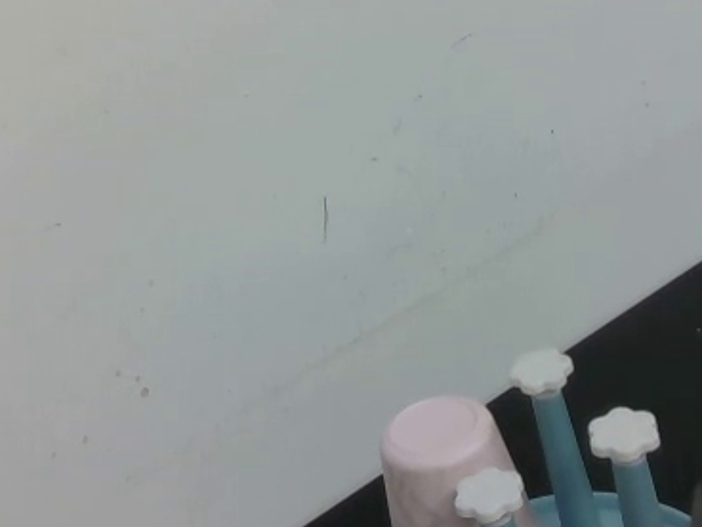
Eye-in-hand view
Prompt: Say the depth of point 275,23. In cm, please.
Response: 64.6 cm

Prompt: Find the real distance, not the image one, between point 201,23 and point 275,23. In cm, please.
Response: 4.6 cm

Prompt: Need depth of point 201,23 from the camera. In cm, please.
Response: 62.1 cm

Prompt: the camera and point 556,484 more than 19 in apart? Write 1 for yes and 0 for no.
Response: 1

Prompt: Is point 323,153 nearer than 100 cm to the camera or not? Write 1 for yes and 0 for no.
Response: 1

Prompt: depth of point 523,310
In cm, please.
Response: 81.5 cm

